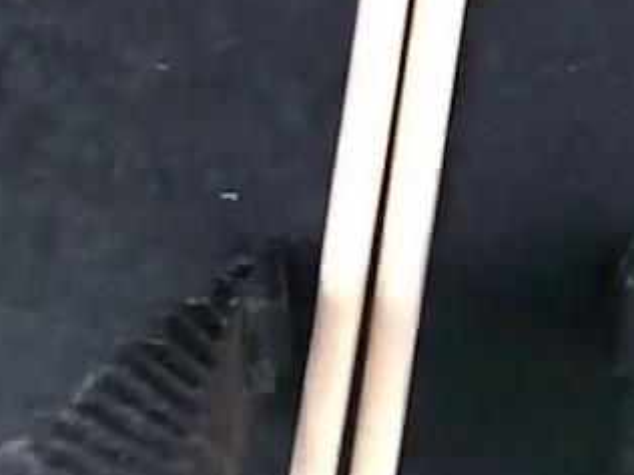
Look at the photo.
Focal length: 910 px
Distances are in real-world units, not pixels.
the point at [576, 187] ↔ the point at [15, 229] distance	78 mm
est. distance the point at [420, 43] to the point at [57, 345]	66 mm
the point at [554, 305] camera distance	127 mm
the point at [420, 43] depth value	116 mm
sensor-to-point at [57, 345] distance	133 mm
